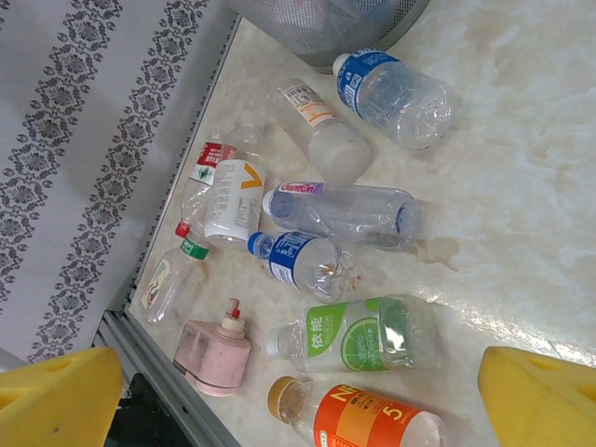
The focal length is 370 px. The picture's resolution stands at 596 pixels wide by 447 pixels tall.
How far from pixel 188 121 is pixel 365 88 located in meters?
0.527

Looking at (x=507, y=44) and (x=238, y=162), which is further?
(x=238, y=162)

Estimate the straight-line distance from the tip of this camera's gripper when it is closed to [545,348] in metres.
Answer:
0.238

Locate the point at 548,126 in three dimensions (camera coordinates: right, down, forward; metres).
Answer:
(0.198, -0.080, 0.287)

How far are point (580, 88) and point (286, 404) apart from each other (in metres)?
0.357

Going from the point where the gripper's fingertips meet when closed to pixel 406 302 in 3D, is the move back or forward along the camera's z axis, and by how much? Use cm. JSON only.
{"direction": "forward", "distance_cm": 19.4}

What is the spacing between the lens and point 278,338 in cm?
35.6

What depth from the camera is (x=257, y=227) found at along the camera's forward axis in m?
0.471

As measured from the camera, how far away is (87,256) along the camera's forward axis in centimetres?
70.6

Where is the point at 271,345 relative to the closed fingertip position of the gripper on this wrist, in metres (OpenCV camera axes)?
(-0.027, 0.081, 0.269)

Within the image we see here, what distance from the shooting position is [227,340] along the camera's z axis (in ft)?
1.350

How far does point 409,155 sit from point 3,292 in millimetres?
701

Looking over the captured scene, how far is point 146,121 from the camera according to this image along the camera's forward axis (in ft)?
2.357

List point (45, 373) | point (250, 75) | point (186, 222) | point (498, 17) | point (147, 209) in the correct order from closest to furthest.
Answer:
point (45, 373), point (498, 17), point (186, 222), point (250, 75), point (147, 209)

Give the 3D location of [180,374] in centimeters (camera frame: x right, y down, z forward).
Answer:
(-17.3, 21.6, 53.5)

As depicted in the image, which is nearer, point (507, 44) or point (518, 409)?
point (518, 409)

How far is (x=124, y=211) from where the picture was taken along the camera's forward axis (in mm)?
732

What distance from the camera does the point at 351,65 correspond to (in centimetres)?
36.4

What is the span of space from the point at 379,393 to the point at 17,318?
0.665 meters

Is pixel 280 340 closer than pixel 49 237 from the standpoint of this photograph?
Yes

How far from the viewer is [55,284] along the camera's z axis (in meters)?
0.680

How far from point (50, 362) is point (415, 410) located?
0.820ft

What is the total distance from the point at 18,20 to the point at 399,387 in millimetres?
729

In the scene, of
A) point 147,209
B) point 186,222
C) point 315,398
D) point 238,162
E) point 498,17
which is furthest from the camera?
point 147,209

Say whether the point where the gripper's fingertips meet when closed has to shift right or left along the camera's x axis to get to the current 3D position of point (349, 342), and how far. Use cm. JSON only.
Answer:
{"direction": "right", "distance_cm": 4.0}

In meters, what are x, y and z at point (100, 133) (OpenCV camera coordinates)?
(-0.365, -0.173, 0.669)

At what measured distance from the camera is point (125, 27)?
0.653 metres
